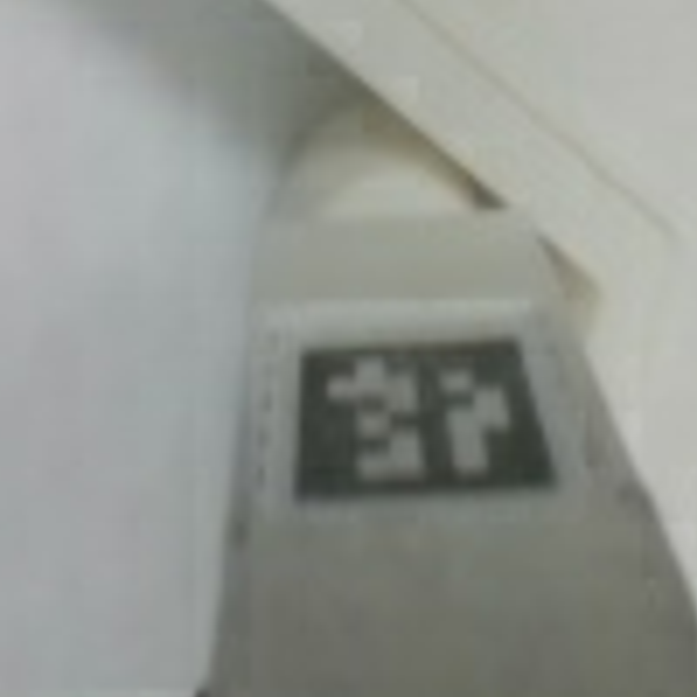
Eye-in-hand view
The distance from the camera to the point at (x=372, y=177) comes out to 0.131 m.
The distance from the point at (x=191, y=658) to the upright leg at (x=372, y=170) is 0.056 m.
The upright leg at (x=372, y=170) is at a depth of 0.132 m.
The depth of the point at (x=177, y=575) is 0.162 m.
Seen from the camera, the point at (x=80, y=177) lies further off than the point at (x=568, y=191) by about 0.025 m.
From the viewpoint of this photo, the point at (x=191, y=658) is 0.164 m away.
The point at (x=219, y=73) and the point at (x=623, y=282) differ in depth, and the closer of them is the point at (x=623, y=282).
